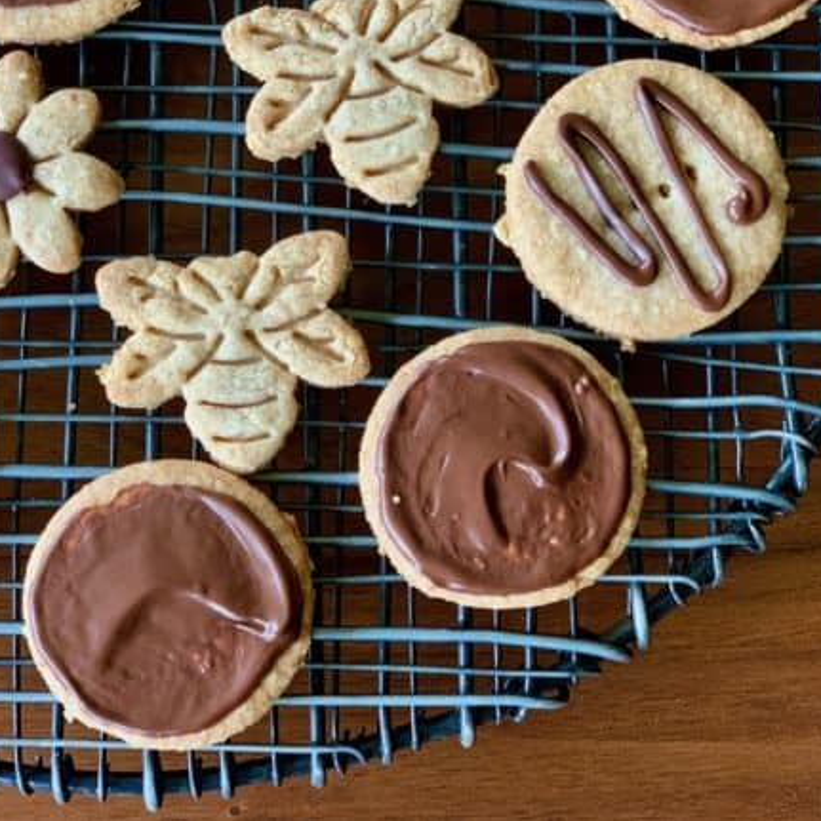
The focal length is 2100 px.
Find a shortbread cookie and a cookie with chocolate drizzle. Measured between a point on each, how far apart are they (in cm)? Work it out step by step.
Shortbread cookie: at (168, 602), depth ≈ 43.4 cm
Cookie with chocolate drizzle: at (644, 200), depth ≈ 44.2 cm
Difference across the image ≈ 13.0 cm
Depth difference = 44.2 − 43.4 = 0.8 cm
Total distance = √(difference across the image² + depth difference²) = √(13.0² + 0.8²) = 13.0 cm
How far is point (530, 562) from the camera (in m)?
0.435
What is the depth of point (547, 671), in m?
0.442
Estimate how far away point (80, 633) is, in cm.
43.4
